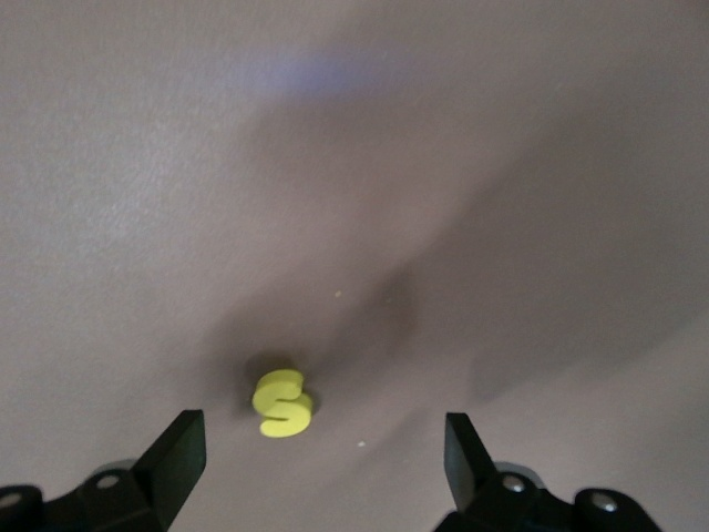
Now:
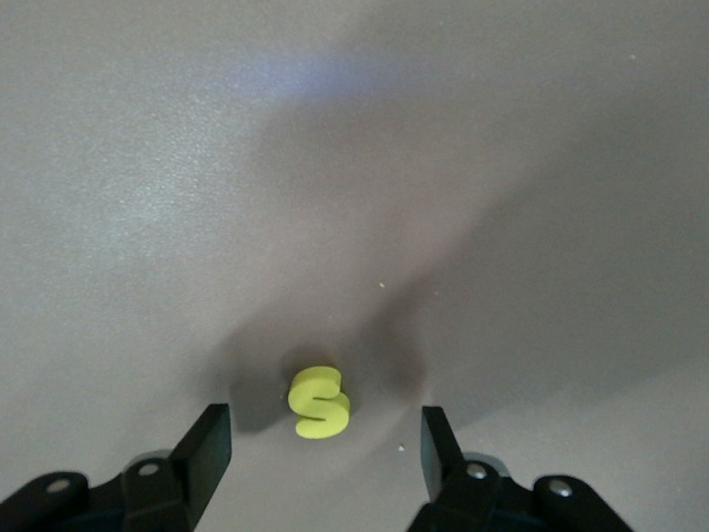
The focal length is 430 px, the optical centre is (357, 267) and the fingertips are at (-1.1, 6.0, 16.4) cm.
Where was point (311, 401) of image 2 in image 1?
[275, 402]
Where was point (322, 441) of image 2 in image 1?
[287, 439]
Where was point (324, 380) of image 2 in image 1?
[286, 383]
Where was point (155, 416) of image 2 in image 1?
[127, 420]
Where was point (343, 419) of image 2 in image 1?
[305, 418]
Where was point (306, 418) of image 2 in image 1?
[270, 418]
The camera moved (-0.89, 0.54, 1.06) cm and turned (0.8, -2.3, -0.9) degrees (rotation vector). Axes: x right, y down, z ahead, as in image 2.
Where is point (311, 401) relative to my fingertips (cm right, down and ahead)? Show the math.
Match in image 1: (275, 402)
Lens distortion: small
Without the rotation = (275, 402) rotated by (-0.8, 2.3, 0.9) degrees = (290, 406)
Shift in x = 290 - 311 = -21 px
Pixels from centre = 290 - 357 = -67 px
Depth = (focal length * move right - pixels from centre * move ahead) / shift = (430 * (-0.89) - (-67) * 1.06) / (-21) = (-382.7 - (-71.02)) / (-21) = -311.68 / (-21) = 14.8 cm
Right of the camera = (x - centre x) * depth / focal length = (311 - 357) * 14.8 / 430 = -1.6 cm
Down from the camera = (y - centre y) * depth / focal length = (401 - 267) * 14.8 / 430 = 4.6 cm
Offset = (right, down, depth) - fingertips = (-1.6, 4.6, 14.8) - (-1.1, 6.0, 16.4) = (-0.5, -1.4, -1.6) cm
Between the fingers? maybe
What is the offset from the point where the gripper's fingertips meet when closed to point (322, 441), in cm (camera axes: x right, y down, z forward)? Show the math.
Match in image 1: (287, 439)
Lens distortion: small
Without the rotation = (287, 439) rotated by (-0.8, 2.3, 0.9) degrees = (302, 444)
Shift in x = 302 - 322 = -20 px
Pixels from centre = 302 - 357 = -55 px
Depth = (focal length * move right - pixels from centre * move ahead) / shift = (430 * (-0.89) - (-55) * 1.06) / (-20) = (-382.7 - (-58.3)) / (-20) = -324.4 / (-20) = 16.2 cm
Right of the camera = (x - centre x) * depth / focal length = (322 - 357) * 16.2 / 430 = -1.3 cm
Down from the camera = (y - centre y) * depth / focal length = (441 - 267) * 16.2 / 430 = 6.6 cm
Offset = (right, down, depth) - fingertips = (-1.3, 6.6, 16.2) - (-1.1, 6.0, 16.4) = (-0.2, 0.6, -0.2) cm
Between the fingers? yes
